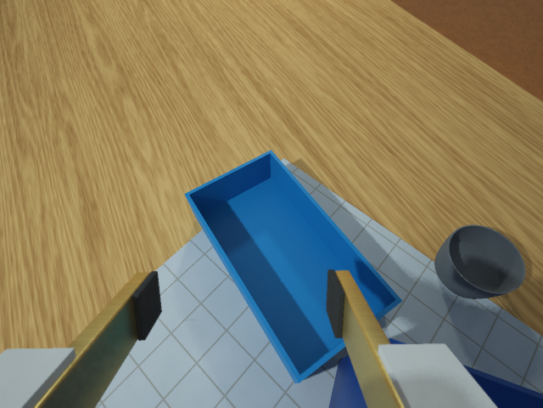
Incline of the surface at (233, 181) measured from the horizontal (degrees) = 90
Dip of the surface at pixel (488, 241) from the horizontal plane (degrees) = 84
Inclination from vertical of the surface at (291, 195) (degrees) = 1
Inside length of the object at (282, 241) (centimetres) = 18.2
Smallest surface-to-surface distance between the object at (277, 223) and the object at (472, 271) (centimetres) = 6.4
